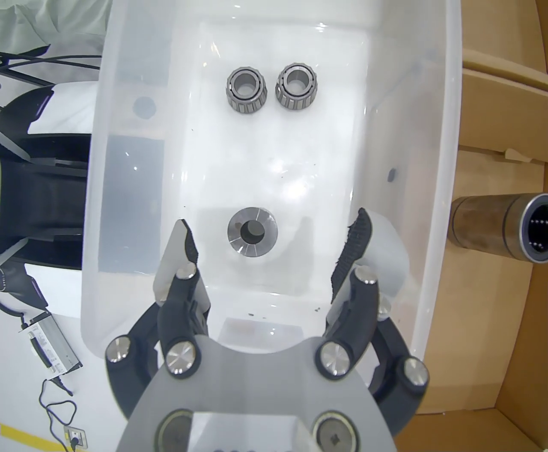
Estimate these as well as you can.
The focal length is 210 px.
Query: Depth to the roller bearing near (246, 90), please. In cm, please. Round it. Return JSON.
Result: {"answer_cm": 19}
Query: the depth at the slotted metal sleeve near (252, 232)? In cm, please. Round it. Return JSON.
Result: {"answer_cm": 16}
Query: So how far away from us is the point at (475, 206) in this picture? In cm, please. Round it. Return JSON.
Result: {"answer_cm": 16}
